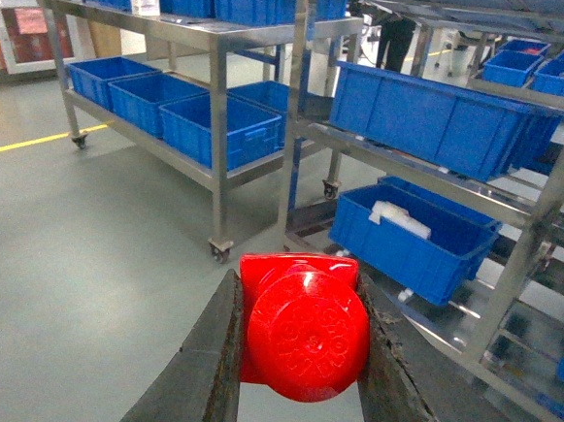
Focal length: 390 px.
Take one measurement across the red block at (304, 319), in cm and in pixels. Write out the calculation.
Physical span ≈ 3.3 cm
Edge pixels: (304, 254), (306, 401)
Span in the image = √((306 − 304)² + (401 − 254)²) = 147 px
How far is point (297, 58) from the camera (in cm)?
104.3
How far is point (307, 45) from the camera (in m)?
1.025
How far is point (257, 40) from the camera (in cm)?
124.9
